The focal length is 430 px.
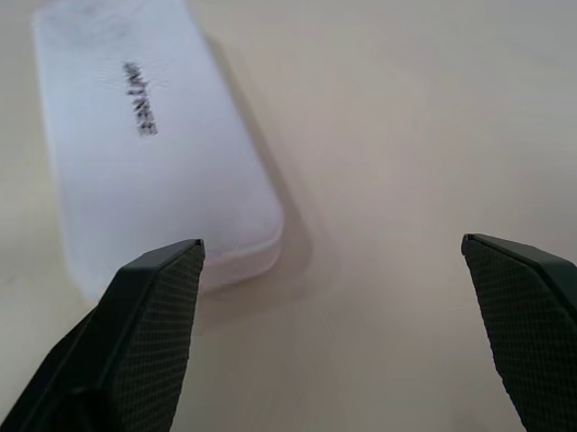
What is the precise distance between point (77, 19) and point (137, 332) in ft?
0.726

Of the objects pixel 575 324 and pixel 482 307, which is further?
pixel 482 307

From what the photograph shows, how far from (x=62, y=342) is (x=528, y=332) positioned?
0.244ft

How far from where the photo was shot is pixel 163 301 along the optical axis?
7.5 centimetres

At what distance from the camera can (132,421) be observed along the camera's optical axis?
0.204ft

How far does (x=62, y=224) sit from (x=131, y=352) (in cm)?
10.8

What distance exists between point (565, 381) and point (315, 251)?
0.398 feet

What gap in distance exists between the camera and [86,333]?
62 millimetres

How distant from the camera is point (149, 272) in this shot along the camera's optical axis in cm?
7.4

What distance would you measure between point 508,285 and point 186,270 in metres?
0.063

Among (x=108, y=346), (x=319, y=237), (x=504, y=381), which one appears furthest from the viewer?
(x=319, y=237)

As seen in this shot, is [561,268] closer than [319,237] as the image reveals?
Yes

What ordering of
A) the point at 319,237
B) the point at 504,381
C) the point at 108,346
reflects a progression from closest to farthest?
the point at 108,346 → the point at 504,381 → the point at 319,237

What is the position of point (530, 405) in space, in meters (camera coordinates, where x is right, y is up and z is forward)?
(0.042, -0.033, 0.072)

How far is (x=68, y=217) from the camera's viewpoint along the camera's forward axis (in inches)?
6.02

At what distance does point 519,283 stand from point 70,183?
15.1 centimetres

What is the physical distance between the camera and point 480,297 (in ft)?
0.310

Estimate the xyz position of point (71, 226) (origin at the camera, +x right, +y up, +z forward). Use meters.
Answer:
(-0.075, -0.004, 0.151)

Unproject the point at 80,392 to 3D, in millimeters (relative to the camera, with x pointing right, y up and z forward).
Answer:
(-27, -23, 56)

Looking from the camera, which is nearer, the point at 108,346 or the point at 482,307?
the point at 108,346

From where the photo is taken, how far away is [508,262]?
8.0 cm

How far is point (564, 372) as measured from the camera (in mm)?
63

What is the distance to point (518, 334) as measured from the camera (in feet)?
0.251
